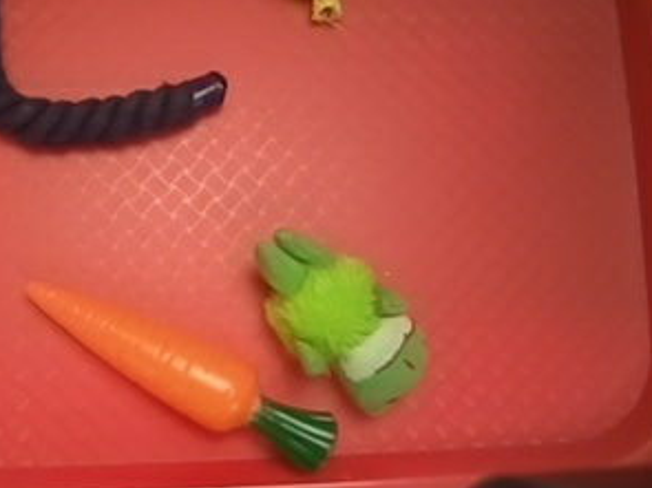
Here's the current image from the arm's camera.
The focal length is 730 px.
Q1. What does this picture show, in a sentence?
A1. It shows a few toys, including a plastic-looking carrot and a green fluffy figure, lying on a red tray along with a dark rope-like piece.

Q2. Give me the direct distance from the red tray @ column 511, row 451 to the spot at pixel column 138, row 279.
A2. 0.165 metres

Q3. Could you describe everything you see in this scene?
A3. A red tray with a woven-look texture holds an orange toy carrot with a green top and a small green toy figure with a fluffy lime-green middle. A dark, twisted rope-like piece comes in from the left side. A bit of something yellowish is just visible at the top edge.

Q4. What's the depth to the spot at pixel column 107, row 85?
A4. 0.295 metres

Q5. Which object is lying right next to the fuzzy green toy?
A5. The toy carrot

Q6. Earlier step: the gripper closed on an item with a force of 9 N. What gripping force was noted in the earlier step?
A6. 9 N

Q7. Is the red tray @ column 511, row 451 less than 0.1 metres from the camera?
A7. no

